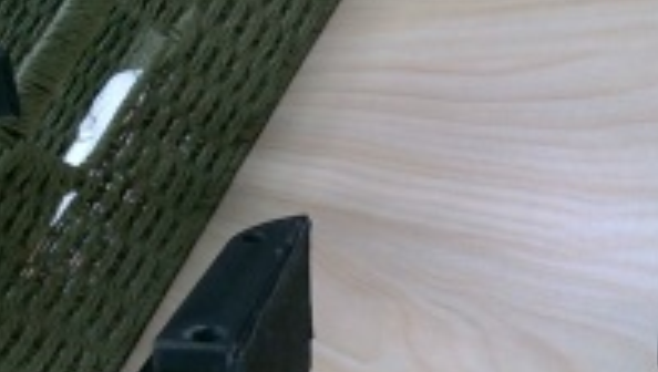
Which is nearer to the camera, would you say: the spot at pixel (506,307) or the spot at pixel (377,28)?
spot at pixel (506,307)

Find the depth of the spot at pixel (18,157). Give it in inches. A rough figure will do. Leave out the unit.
14

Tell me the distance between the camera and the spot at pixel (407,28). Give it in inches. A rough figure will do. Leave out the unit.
15

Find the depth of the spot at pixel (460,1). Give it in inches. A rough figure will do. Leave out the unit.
14

